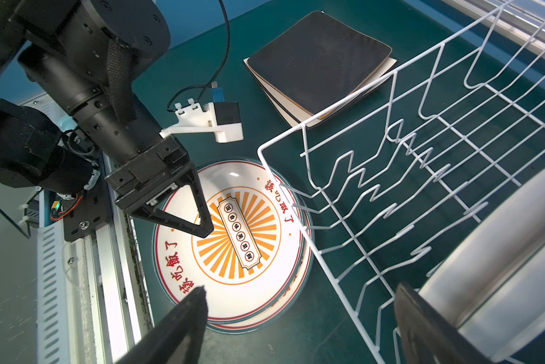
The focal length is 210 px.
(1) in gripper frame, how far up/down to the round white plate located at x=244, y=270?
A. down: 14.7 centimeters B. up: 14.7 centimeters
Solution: A.
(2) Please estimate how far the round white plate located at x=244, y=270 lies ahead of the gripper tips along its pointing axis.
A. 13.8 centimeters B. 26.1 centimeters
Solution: A.
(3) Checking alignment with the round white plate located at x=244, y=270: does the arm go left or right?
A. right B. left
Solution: B.
